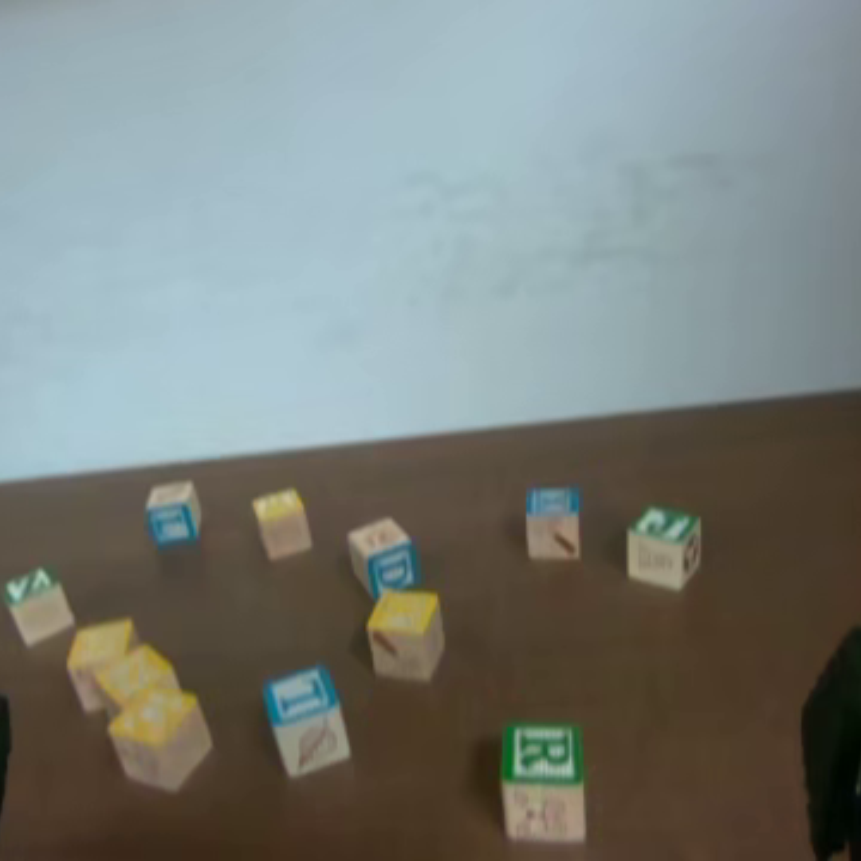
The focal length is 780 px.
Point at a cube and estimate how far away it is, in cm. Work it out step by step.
Pixel: (541, 745)
Edge pixels: (503, 783), (582, 783)
Apparent size = 582 - 503 = 79 px
Actual size ~ 2.9 cm
Depth = focal length * actual size / apparent size = 780 * 2.9 / 79 = 28.6 cm
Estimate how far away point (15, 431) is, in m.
0.684
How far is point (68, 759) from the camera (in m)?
0.378
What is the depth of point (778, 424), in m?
0.578
